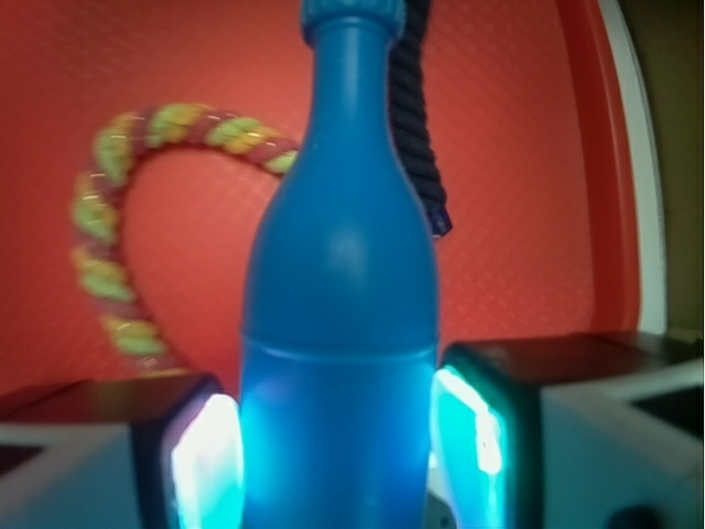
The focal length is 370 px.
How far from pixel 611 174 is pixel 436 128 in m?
0.095

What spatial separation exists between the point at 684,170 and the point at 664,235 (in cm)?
4.0

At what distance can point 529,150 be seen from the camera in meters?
0.186

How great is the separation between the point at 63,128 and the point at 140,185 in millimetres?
49

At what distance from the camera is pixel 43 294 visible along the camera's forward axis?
0.171 meters

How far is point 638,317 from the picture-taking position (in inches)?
7.13

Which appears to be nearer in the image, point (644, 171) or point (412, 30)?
point (412, 30)

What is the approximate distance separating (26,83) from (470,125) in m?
0.225

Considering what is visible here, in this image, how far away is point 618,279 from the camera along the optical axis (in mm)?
182

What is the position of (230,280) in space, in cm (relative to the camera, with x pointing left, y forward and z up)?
(5.1, 17.6, -0.5)

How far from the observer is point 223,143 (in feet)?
0.530

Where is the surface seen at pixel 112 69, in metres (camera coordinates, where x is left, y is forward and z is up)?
(0.108, 0.166, 0.097)

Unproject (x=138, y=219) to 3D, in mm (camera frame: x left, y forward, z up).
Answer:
(94, 171, 24)

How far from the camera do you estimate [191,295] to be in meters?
0.175

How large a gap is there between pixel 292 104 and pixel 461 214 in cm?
10.0

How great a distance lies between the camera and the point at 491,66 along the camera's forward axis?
0.182 metres

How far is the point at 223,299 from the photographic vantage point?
177 mm

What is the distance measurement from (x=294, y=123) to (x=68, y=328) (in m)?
0.151

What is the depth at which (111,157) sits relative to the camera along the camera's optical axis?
0.505 feet

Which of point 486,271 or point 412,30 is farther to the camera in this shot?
point 486,271
